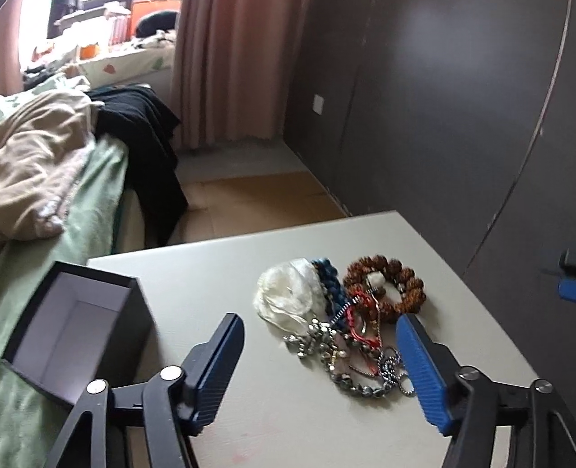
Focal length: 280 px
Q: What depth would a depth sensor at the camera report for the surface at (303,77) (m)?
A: 1.35 m
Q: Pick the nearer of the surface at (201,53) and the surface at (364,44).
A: the surface at (364,44)
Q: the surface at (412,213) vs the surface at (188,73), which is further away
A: the surface at (188,73)
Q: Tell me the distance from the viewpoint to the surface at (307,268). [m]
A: 0.27 m
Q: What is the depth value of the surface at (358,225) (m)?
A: 0.37 m
